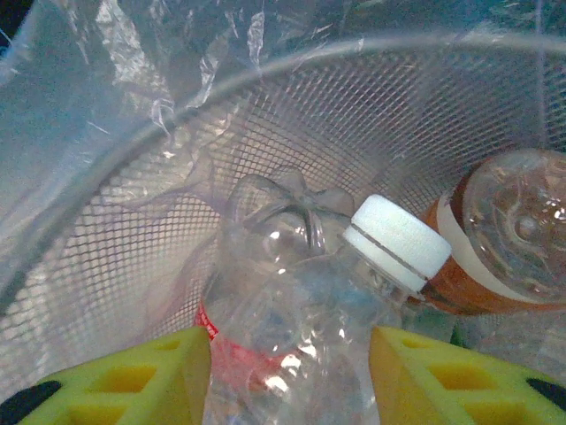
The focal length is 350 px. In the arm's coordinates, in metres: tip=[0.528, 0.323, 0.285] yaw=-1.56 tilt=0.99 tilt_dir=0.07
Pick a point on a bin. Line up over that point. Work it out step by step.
Bin: pixel (380, 116)
Where the gripper would land: (298, 361)
Gap right in the picture ≈ 0.038 m
Gap up in the picture ≈ 0.092 m
Picture right, in the arm's axes = (cos(yaw), sin(yaw)) = (cos(-1.56), sin(-1.56)) = (0.011, -1.000)
Picture up, in the arm's axes = (-sin(yaw), cos(yaw)) = (1.000, 0.011)
Move = gap right × picture right + gap up × picture up = 0.038 × (0.011, -1.000) + 0.092 × (1.000, 0.011) = (0.092, -0.037) m
New position = tip + move = (0.528, 0.323) + (0.092, -0.037) = (0.620, 0.286) m
Distance to move = √(0.092² + (-0.037)²) = 0.099 m
Lined up before the move (within 0.02 m)? 0.099 ≥ 0.02, so no
